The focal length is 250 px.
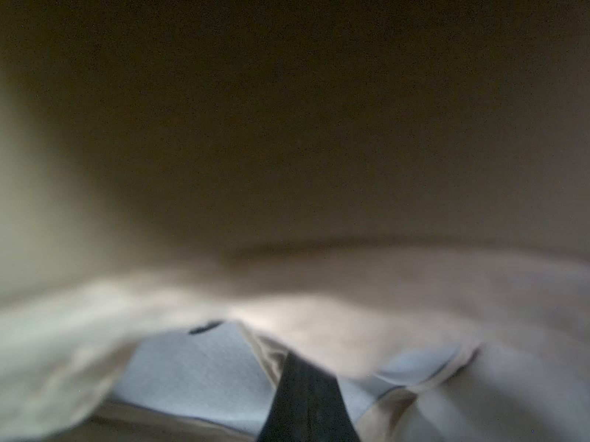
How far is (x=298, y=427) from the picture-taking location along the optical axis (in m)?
0.059

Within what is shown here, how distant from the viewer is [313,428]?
0.060m

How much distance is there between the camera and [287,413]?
0.063 m

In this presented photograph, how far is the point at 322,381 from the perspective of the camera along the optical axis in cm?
7.2

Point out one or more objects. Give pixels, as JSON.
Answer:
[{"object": "pale blue label", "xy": [193, 368]}]

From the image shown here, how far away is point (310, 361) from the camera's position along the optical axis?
0.082 meters
